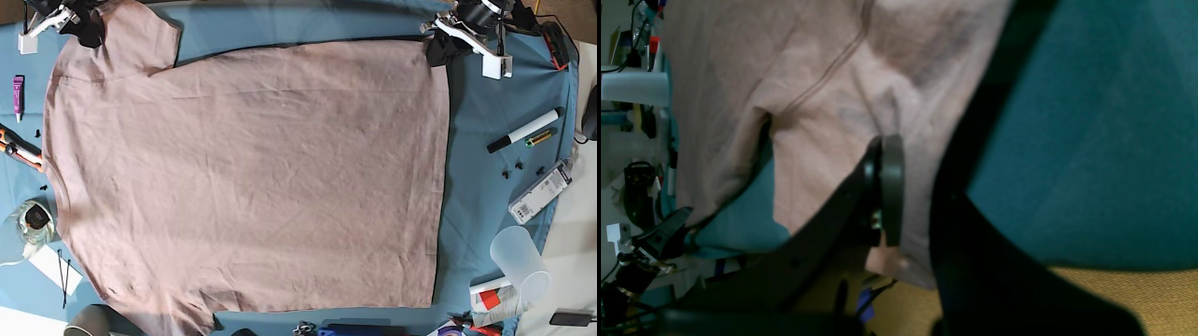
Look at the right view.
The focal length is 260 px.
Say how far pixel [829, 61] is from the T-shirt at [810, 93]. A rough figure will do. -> It comes to 24 mm.
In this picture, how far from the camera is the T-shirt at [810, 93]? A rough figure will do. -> 156 mm or so.
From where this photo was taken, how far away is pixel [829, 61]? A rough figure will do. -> Pixel [829, 61] sits about 145 mm away.
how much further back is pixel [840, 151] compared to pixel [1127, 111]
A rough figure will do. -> 84 mm, approximately.
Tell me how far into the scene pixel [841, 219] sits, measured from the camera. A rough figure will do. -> Depth: 72 mm.
